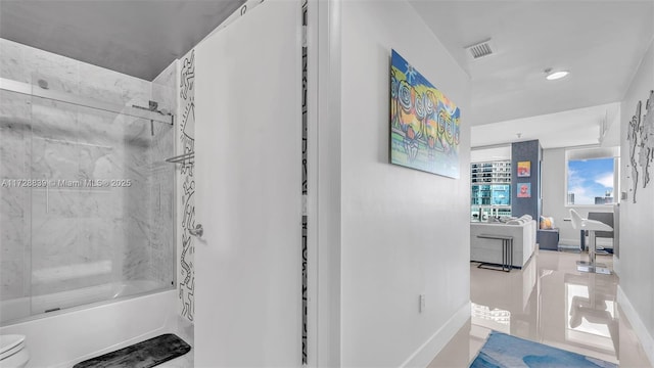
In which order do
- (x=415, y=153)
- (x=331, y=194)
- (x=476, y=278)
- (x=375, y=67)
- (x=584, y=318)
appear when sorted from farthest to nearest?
(x=476, y=278) → (x=584, y=318) → (x=415, y=153) → (x=375, y=67) → (x=331, y=194)

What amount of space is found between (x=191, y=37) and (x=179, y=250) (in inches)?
70.1

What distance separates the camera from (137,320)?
2.45 meters

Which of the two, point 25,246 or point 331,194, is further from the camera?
point 25,246

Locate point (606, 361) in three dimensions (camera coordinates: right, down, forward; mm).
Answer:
(1957, 1241, 2107)

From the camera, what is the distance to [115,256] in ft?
9.40

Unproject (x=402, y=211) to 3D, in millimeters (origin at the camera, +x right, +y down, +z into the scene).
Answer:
(442, 159, 1771)

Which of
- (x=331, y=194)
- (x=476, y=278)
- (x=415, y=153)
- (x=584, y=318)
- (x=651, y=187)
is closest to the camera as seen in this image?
(x=331, y=194)

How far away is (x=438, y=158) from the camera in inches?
84.8

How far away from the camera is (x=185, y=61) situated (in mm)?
2576

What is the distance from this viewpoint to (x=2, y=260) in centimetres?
233

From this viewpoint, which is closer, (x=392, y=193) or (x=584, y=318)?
(x=392, y=193)

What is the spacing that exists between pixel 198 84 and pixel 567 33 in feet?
8.68

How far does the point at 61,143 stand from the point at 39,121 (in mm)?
227

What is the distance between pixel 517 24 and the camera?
2.11 meters

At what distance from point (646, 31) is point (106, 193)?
4.64m

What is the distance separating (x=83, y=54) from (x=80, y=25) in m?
0.54

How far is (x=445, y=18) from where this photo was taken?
6.72 feet

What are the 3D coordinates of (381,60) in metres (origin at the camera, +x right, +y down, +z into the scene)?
(0.29, -0.66, 1.60)

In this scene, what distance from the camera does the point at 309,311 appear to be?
4.16ft

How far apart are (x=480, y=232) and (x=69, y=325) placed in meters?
5.31

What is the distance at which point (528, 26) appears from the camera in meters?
2.13

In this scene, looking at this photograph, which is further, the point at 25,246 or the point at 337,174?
the point at 25,246
